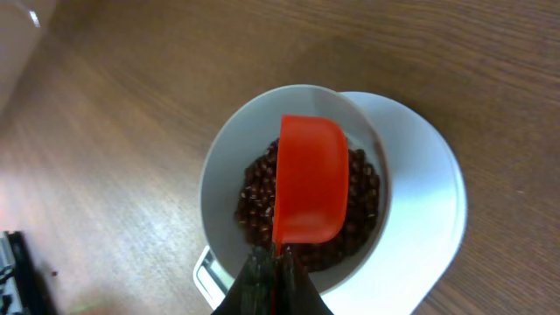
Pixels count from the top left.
farthest of the surface at (186, 270) and the surface at (155, 17): surface at (155, 17)
the surface at (487, 68) camera range (cm): 20
the surface at (267, 65) observed depth (cm): 30
the surface at (155, 17) → the surface at (186, 270) length (cm): 37
distance the surface at (135, 107) to the surface at (347, 297) (cm): 37
the surface at (135, 107) depth (cm): 40
camera-to-surface at (454, 212) distance (cm): 16
